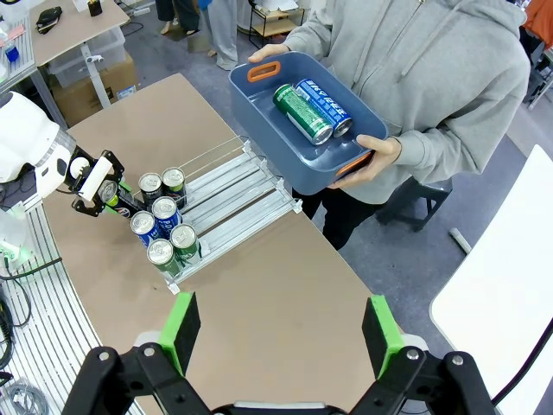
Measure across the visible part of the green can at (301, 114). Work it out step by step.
True size ≈ 4.5 cm
Endpoints: (293, 123), (310, 106)
Size in the image = √((310 − 293)² + (123 − 106)²) = 24 px
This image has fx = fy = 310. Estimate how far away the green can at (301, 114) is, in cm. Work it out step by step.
Depth = focal length × true size / size in the image = 310 × 4.5 / 24 = 58.1 cm
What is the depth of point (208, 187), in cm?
78.9
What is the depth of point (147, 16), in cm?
257.8
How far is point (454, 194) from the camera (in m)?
1.994
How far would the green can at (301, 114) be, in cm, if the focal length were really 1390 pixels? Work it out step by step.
Depth = focal length × true size / size in the image = 1390 × 4.5 / 24 = 260.6 cm
